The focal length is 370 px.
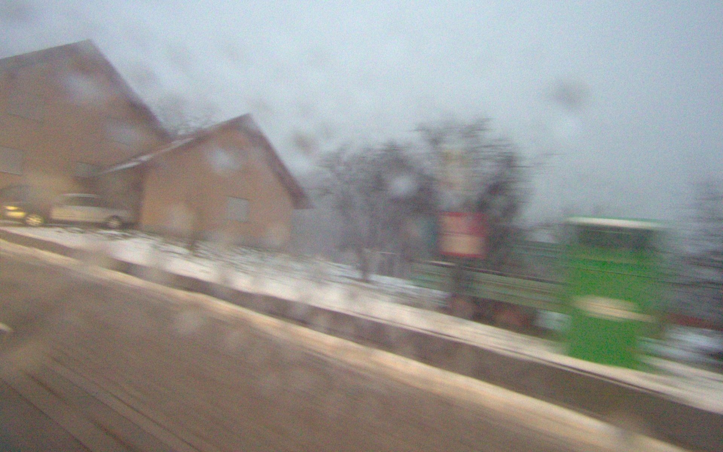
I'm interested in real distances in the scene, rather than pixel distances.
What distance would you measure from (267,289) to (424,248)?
3.73 metres

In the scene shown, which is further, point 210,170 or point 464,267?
point 210,170

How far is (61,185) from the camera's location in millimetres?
19452

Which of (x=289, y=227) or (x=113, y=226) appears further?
(x=289, y=227)

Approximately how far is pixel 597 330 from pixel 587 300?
397 mm

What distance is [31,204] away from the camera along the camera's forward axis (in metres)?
14.7

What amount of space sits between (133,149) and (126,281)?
58.8ft

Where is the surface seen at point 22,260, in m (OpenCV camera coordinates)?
(-7.79, 0.54, 8.50)

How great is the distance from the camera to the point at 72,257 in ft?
29.3

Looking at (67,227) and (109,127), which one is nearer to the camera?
(67,227)

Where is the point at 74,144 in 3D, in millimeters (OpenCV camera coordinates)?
(-15391, -4681, 19805)

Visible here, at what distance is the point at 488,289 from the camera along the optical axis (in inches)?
294

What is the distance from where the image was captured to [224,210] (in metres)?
19.9

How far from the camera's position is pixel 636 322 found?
4.95 m

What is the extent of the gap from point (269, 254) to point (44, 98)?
44.4 feet

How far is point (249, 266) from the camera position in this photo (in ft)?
40.3

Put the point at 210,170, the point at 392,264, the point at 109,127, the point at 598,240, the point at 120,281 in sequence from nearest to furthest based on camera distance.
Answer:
1. the point at 598,240
2. the point at 120,281
3. the point at 392,264
4. the point at 210,170
5. the point at 109,127

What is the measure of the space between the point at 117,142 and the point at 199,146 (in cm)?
634

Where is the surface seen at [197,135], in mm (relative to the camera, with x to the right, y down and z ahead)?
(-8560, -5007, 19256)

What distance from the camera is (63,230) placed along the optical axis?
45.8 ft

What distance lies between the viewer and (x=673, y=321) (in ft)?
22.3

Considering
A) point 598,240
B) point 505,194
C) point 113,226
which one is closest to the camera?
point 598,240

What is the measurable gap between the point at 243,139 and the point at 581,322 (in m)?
19.4
